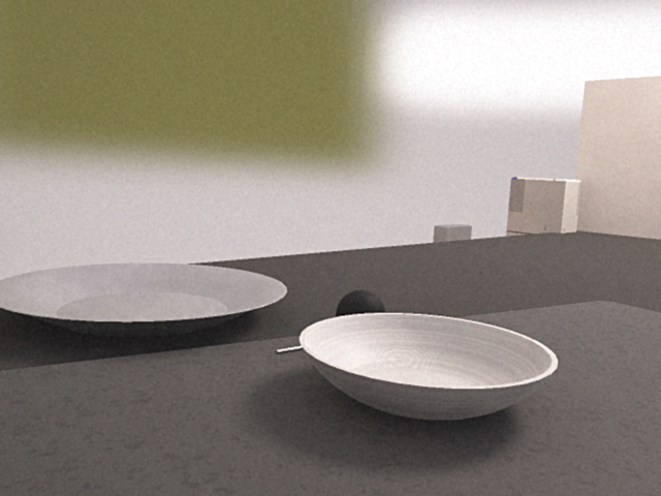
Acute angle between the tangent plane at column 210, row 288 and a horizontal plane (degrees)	20
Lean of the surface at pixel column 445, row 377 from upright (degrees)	89
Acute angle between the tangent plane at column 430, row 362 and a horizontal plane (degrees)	29
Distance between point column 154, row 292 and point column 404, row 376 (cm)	30.7
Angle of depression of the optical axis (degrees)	7
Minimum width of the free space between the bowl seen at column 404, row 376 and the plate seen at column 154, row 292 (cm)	7.7
